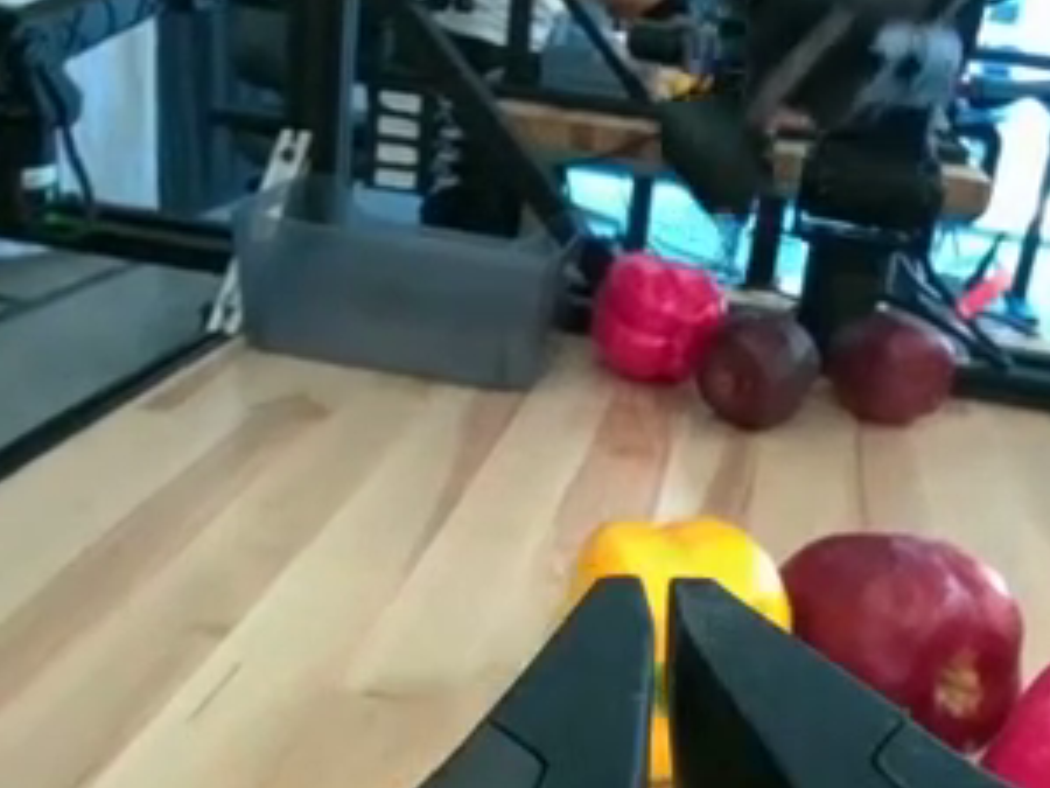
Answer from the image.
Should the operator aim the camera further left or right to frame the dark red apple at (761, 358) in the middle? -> right
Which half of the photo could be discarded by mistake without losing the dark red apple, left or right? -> left
